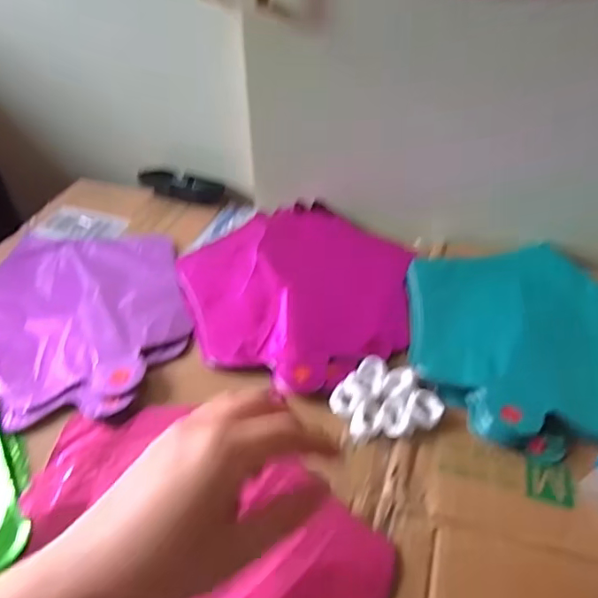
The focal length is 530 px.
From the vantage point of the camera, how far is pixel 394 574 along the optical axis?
336 mm

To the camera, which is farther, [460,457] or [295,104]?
[295,104]

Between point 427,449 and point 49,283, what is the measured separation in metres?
0.408

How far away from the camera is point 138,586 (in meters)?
0.192

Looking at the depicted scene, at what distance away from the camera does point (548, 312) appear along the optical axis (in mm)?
507

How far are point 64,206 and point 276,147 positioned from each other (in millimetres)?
304

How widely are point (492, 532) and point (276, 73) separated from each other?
2.039ft

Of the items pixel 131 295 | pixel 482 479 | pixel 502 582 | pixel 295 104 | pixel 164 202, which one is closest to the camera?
pixel 502 582

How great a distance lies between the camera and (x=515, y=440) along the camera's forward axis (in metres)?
0.398

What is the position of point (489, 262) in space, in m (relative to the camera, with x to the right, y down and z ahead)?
(0.208, -0.040, 0.574)

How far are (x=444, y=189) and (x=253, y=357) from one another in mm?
428

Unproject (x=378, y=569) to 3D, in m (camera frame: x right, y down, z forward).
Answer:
(0.050, 0.171, 0.333)

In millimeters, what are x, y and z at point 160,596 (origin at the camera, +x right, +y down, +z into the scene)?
(-52, 111, 196)

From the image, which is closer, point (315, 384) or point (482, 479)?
point (482, 479)

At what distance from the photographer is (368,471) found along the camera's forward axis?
15.40 inches

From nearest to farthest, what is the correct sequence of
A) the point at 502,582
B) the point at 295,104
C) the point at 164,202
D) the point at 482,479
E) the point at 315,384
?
the point at 502,582, the point at 482,479, the point at 315,384, the point at 164,202, the point at 295,104

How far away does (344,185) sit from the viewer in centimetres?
79.1

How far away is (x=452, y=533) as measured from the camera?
359 mm

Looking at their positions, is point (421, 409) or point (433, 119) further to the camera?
point (433, 119)

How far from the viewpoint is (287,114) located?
2.479 ft

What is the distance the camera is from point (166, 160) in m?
0.714

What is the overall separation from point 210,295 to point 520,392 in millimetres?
299

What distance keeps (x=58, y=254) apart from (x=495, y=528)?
51.0 centimetres
